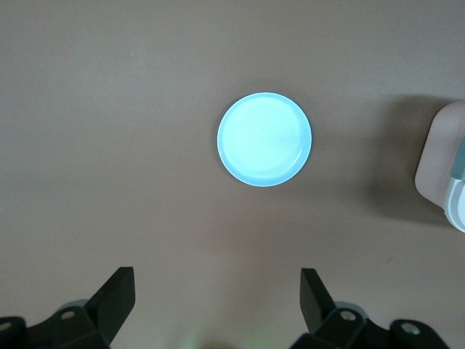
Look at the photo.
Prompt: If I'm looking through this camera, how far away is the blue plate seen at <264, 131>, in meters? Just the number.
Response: 0.564

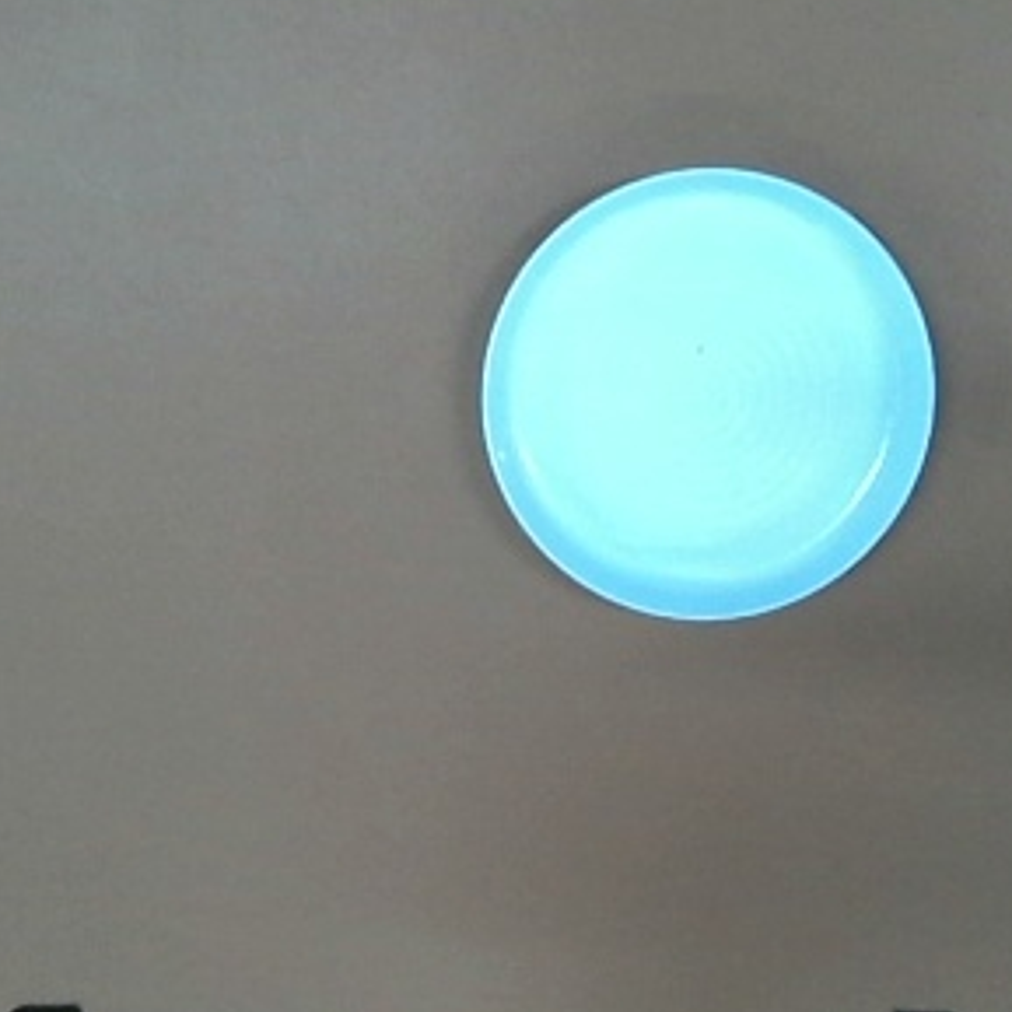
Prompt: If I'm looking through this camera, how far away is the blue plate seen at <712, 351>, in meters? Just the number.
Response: 0.566

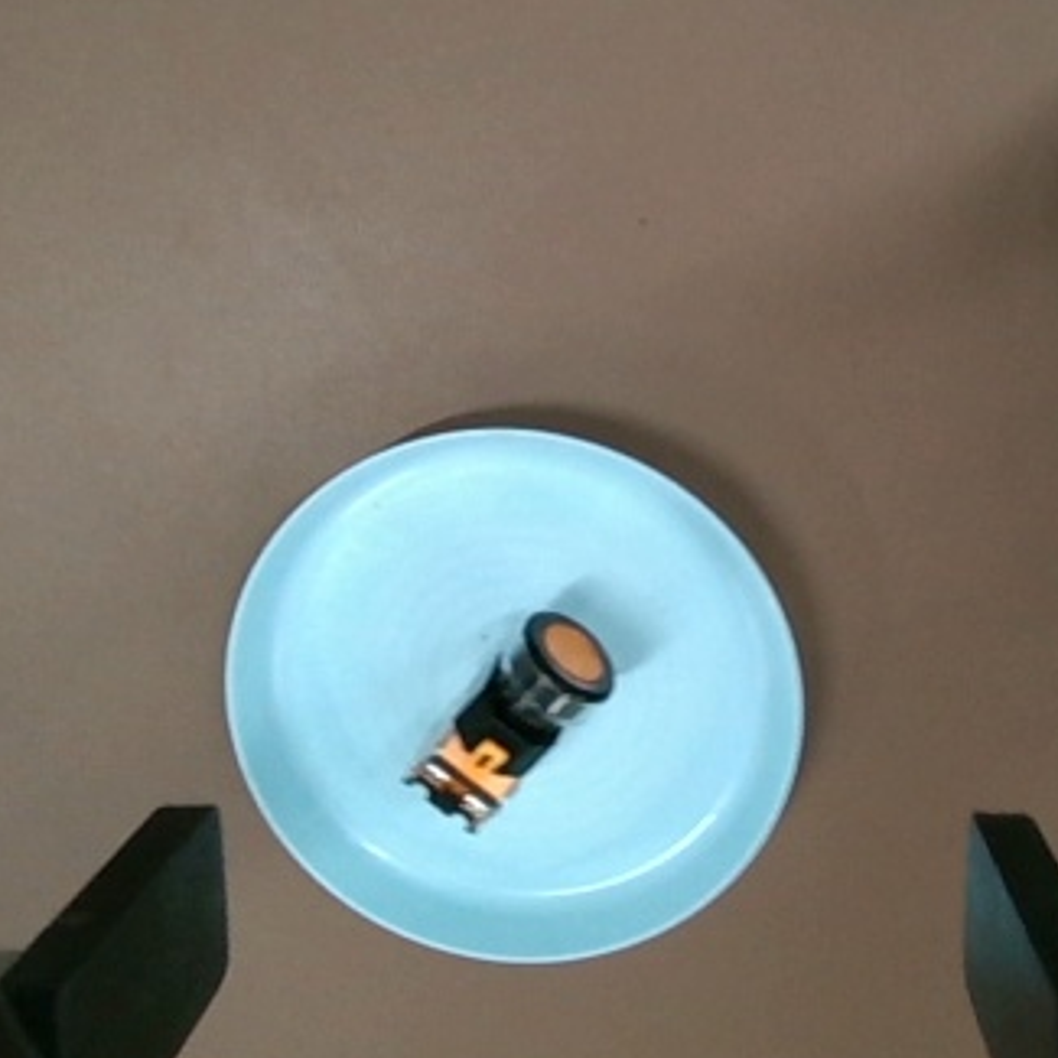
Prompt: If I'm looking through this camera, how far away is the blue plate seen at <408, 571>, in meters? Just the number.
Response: 0.408

